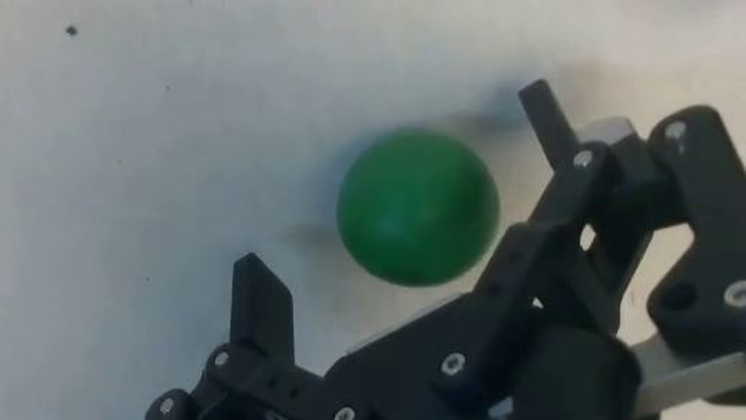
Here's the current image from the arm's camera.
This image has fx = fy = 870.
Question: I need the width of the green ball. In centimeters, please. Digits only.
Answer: 4.2

